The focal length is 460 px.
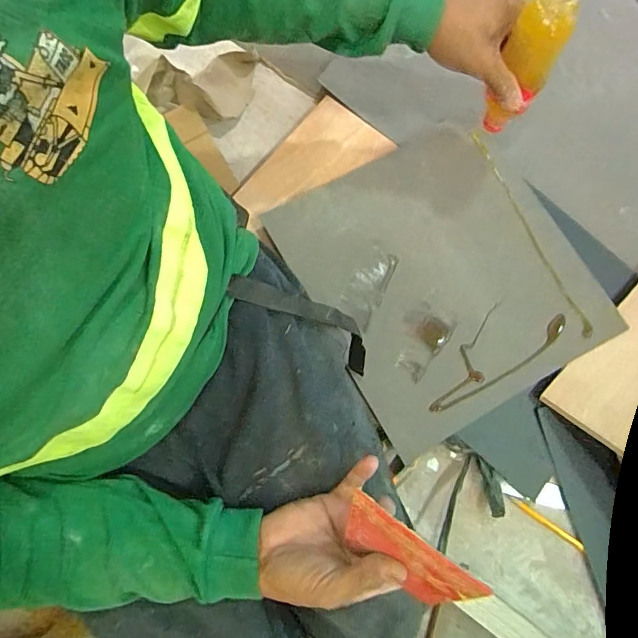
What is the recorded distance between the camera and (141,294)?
0.318m

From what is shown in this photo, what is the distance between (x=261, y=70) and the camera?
722 millimetres

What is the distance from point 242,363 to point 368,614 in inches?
11.05

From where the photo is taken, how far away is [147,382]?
341 mm

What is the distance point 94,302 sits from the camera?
0.950 ft

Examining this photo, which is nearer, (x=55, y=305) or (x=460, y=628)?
(x=55, y=305)

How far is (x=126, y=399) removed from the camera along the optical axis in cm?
33.3

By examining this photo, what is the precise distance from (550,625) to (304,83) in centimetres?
82.5

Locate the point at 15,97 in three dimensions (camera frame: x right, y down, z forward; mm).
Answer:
(-130, -94, 196)

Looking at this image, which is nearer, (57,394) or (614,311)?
(57,394)

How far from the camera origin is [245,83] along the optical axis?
719 mm

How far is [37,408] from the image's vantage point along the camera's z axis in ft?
0.960

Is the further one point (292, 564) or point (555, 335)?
point (555, 335)

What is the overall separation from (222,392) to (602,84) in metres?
0.767

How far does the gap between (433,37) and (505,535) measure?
0.594m

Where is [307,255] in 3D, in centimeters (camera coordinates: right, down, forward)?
(-1.5, -8.5, 61.8)

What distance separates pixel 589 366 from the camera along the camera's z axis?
604mm

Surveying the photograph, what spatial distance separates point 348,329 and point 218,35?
321mm

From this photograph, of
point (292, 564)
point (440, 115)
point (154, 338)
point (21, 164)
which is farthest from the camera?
point (440, 115)

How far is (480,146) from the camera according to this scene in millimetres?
662

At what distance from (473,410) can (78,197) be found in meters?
0.519

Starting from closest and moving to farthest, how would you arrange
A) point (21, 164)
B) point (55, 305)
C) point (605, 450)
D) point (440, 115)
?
point (21, 164) < point (55, 305) < point (605, 450) < point (440, 115)

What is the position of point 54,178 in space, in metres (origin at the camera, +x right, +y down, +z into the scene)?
(-0.131, -0.070, 0.228)
